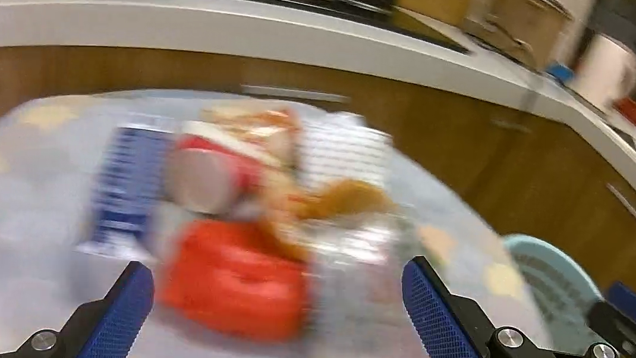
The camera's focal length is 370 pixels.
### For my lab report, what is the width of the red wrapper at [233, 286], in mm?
About 87 mm.

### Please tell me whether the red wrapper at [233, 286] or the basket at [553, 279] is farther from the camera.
The basket.

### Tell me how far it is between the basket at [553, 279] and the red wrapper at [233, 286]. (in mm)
About 565 mm.

